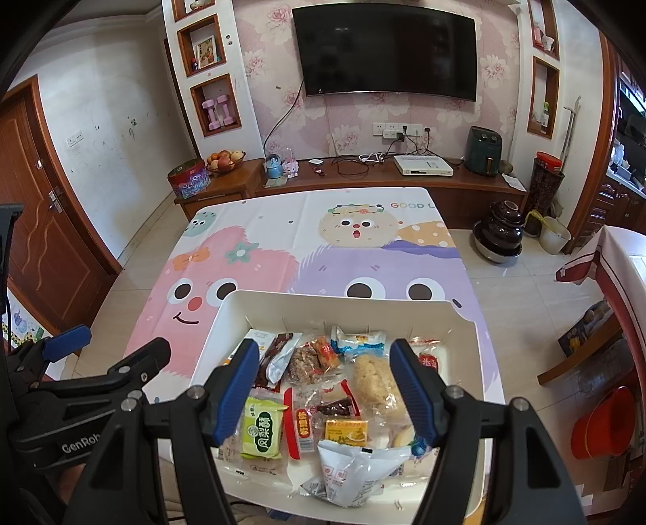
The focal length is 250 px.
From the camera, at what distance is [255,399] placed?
24.4cm

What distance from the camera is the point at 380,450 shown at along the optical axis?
0.189m

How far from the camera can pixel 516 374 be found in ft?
2.654

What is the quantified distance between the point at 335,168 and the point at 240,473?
4.997ft

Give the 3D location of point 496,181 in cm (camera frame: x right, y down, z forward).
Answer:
(109.7, -61.3, 120.4)

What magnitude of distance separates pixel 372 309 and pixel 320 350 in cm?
8.4

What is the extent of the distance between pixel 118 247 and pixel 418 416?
255.5 cm

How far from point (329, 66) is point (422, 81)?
56.0 centimetres

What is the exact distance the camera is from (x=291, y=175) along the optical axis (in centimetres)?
140.6

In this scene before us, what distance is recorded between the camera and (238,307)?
330 mm

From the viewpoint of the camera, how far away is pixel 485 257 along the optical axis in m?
1.283

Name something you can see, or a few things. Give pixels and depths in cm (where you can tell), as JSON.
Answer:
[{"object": "green packet", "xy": [263, 428], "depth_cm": 21.5}, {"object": "yellow packet", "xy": [347, 431], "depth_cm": 20.5}, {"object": "red bucket", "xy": [606, 424]}, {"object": "white bag", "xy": [351, 471], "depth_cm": 17.5}, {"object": "dark pot", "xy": [501, 230], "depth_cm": 112.0}, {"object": "white tray", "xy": [226, 311], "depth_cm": 31.1}]

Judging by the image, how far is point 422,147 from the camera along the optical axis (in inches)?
55.93

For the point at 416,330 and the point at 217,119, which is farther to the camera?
the point at 217,119

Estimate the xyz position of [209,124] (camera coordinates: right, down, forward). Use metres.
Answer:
(-0.767, -1.029, 1.291)

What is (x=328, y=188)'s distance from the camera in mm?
1310

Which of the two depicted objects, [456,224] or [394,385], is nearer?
[394,385]

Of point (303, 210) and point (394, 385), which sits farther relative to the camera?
point (303, 210)
